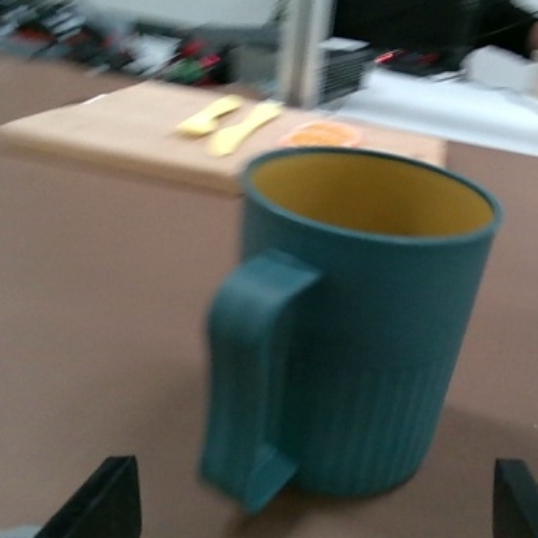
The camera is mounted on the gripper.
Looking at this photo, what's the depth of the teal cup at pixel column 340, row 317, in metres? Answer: 0.167 metres
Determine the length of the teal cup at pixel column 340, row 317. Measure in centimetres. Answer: 12.0 centimetres
